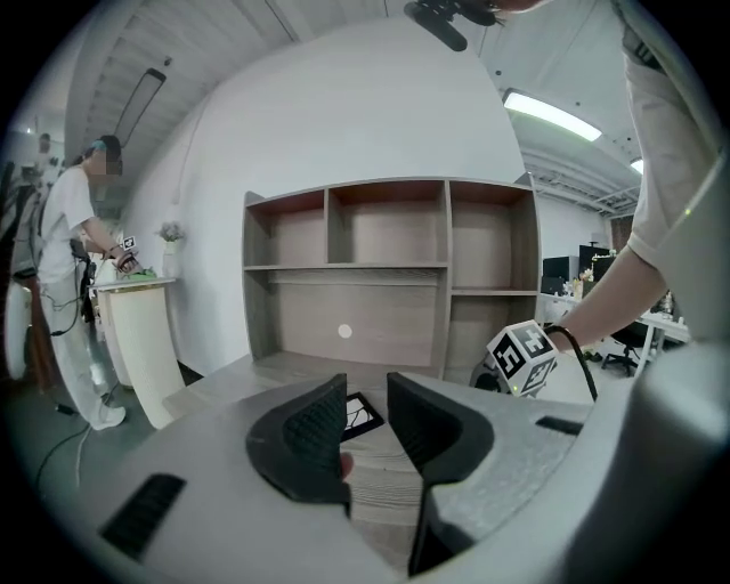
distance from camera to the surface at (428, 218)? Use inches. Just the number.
19.8
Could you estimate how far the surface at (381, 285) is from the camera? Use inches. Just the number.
21.6
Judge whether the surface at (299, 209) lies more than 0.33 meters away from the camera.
Yes.
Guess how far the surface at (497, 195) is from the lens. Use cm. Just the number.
38.9
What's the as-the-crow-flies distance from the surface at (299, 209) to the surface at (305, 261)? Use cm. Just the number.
19.1
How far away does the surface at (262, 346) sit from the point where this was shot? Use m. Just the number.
0.582
